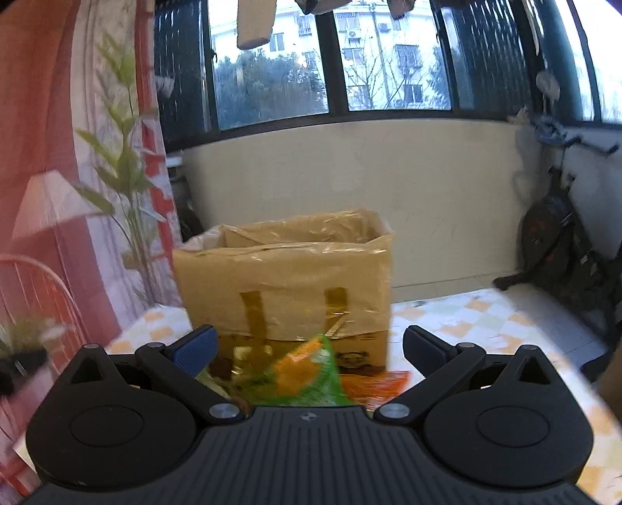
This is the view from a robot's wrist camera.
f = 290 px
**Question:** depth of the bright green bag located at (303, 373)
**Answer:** 11.8 inches.

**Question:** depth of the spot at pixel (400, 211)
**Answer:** 60.9 inches.

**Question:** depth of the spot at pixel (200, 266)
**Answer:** 15.3 inches.

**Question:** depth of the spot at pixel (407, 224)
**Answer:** 61.8 inches.

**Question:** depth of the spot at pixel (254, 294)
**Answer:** 15.1 inches.

